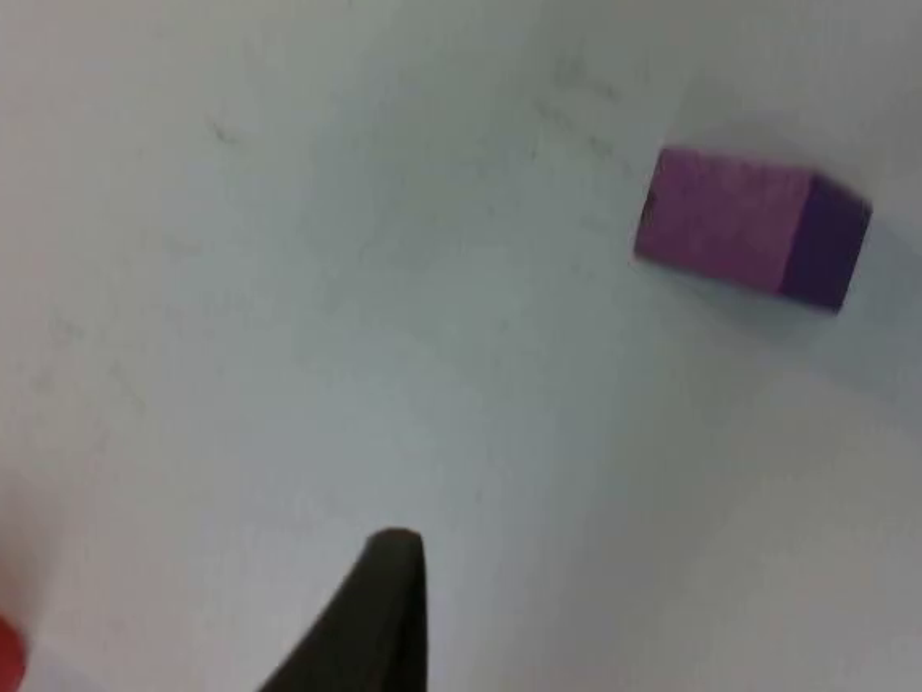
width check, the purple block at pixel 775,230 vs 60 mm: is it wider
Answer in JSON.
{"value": false}
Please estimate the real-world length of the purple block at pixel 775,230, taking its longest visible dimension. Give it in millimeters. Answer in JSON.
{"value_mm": 57}
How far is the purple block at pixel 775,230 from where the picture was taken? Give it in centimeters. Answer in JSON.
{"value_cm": 23.9}
